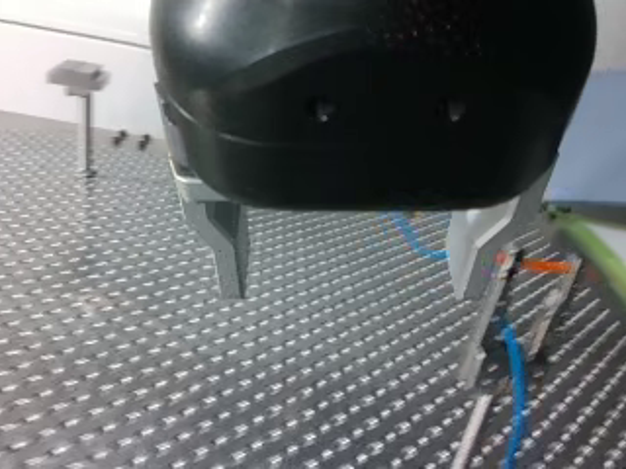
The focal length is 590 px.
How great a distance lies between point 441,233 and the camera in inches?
25.83

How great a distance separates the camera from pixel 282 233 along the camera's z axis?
1.902ft

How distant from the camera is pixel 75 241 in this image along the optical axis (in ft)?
1.61

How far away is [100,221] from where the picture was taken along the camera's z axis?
531mm

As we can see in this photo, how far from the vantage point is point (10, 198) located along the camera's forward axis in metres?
0.54

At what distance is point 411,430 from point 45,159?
486mm

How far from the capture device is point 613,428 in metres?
0.40

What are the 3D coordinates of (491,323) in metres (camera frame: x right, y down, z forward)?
(0.071, 0.035, 0.234)

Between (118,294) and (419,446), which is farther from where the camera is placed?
(118,294)

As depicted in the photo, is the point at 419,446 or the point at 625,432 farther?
the point at 625,432

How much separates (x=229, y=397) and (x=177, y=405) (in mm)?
32

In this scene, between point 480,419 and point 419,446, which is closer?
point 480,419

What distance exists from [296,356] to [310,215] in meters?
0.25

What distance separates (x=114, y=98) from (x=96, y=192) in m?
0.39

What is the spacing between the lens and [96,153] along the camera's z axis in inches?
26.79

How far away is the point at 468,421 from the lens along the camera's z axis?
0.38m

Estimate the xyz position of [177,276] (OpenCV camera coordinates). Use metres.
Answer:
(-0.109, 0.034, 0.474)
